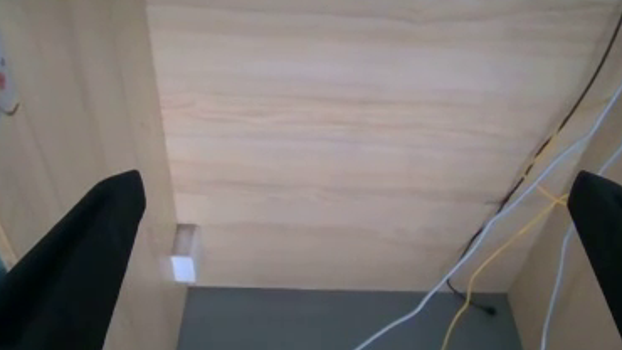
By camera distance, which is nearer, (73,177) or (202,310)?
(73,177)

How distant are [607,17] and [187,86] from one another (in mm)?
672

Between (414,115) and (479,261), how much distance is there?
0.461 m

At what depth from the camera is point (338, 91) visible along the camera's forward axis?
36.97 inches

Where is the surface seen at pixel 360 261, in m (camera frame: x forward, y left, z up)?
(1.252, -0.119, -0.201)

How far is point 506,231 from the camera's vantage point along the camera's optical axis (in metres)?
1.188

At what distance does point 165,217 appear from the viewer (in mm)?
1021

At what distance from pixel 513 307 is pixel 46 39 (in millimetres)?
1163

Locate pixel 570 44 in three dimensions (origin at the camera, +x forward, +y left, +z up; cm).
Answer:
(89.6, -42.2, 20.9)

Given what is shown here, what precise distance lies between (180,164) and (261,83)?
0.230 m

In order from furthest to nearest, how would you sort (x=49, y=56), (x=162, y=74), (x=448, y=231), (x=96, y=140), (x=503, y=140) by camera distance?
(x=448, y=231) > (x=503, y=140) > (x=162, y=74) > (x=96, y=140) > (x=49, y=56)

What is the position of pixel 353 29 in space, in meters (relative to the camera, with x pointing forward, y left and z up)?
(0.862, -0.069, 0.220)

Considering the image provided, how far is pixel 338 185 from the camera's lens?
42.84 inches

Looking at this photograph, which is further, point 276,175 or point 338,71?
point 276,175

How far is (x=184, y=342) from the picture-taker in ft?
3.982

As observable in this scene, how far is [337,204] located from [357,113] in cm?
22.6

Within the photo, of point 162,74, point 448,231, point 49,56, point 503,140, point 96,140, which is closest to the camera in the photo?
point 49,56

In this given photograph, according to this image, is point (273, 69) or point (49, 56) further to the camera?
point (273, 69)

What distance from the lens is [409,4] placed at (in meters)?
0.841

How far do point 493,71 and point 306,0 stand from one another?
1.100ft

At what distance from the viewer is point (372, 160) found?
104.7cm

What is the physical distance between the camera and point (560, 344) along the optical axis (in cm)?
109.8

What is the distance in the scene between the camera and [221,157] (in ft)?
3.348
